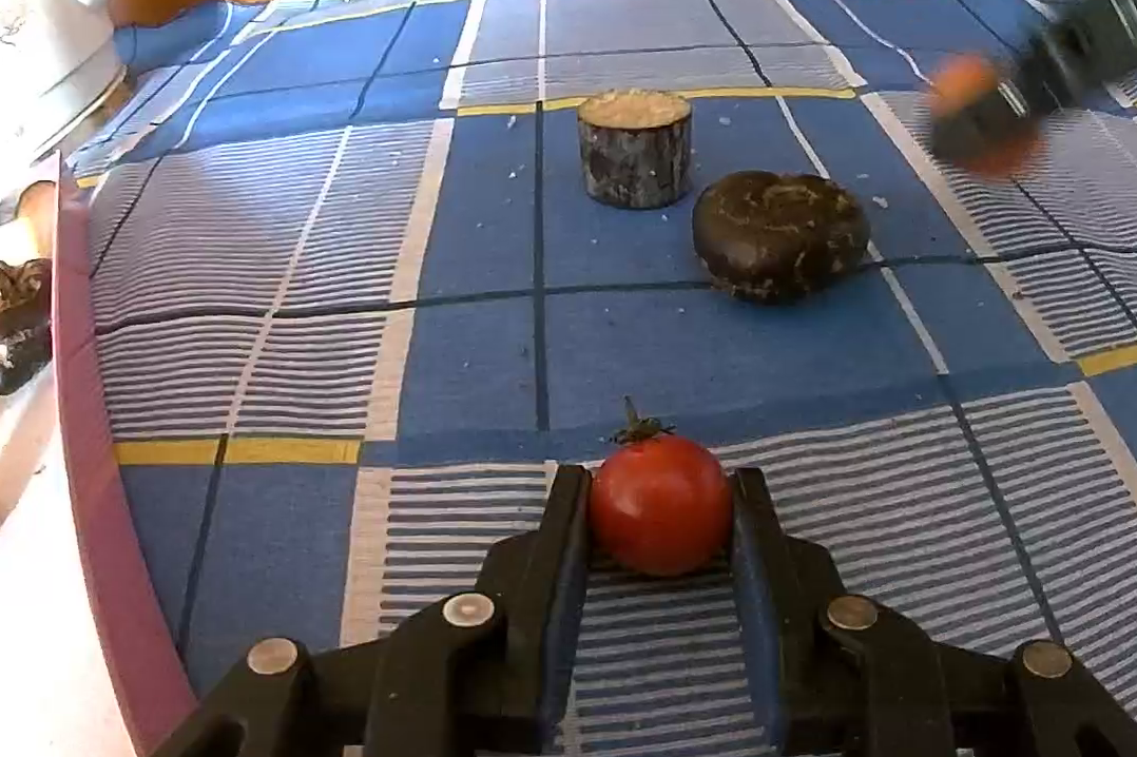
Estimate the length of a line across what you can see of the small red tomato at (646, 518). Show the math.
Actual size ≈ 2.4 cm
Edges: (619, 562), (694, 441)
Size in pixels = sqrt((694 - 619)^2 + (562 - 441)^2) = 142 px
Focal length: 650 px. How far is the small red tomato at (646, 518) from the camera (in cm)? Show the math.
Distance = focal length * actual size / size in pixels = 650 * 2.4 / 142 = 11.0 cm
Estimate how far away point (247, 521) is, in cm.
11.3
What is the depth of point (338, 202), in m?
0.198
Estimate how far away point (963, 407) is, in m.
0.140
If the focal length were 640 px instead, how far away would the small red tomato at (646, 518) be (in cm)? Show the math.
Distance = focal length * actual size / size in pixels = 640 * 2.4 / 142 = 10.8 cm
